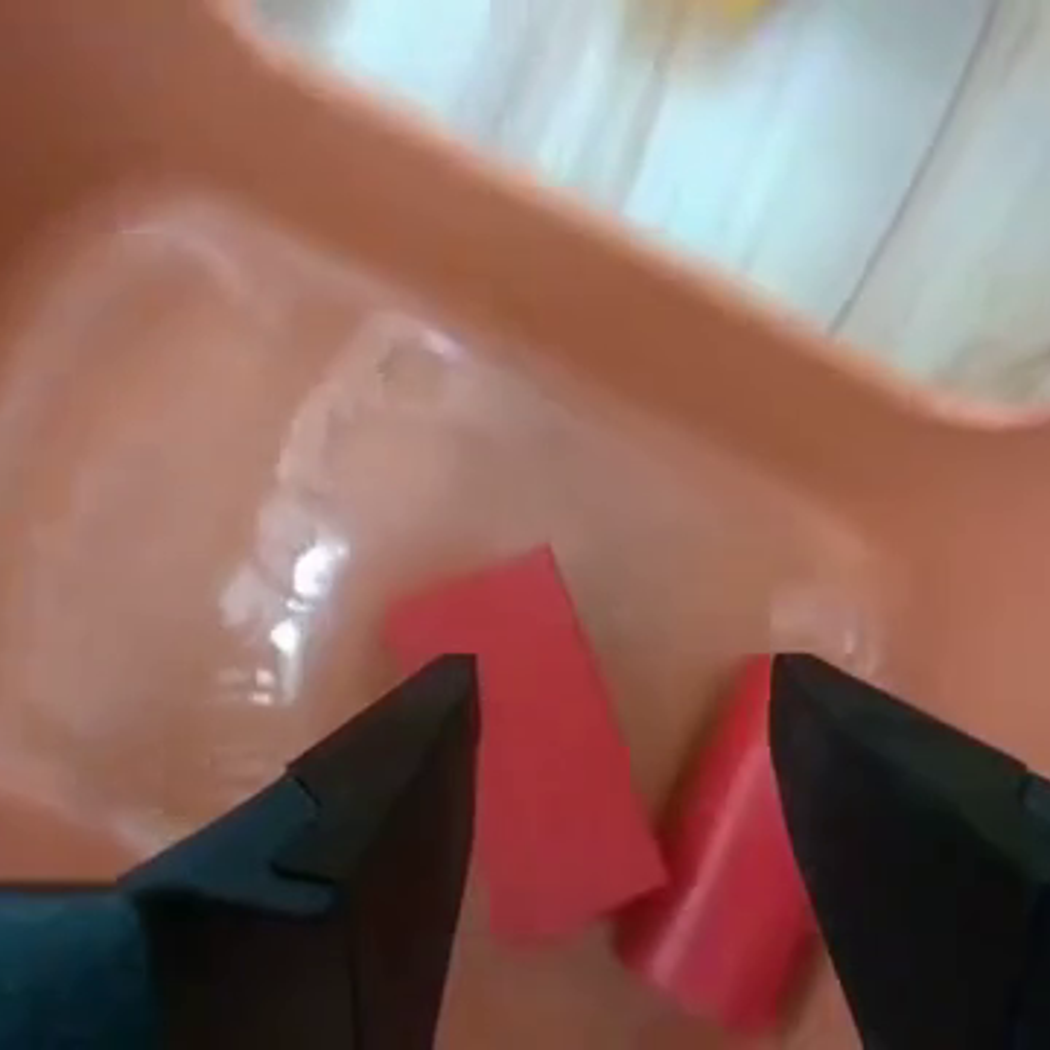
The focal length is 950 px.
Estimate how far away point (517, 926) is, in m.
0.153
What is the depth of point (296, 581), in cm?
18.1
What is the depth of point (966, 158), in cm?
21.0
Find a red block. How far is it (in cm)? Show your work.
Position in the image: (567, 850)
Opposite edges: (465, 579), (592, 924)
Apparent size = √((592 - 465)² + (924 - 579)²) = 368 px
True size ≈ 6.0 cm
Depth = focal length × true size / apparent size = 950 × 6.0 / 368 = 15.5 cm
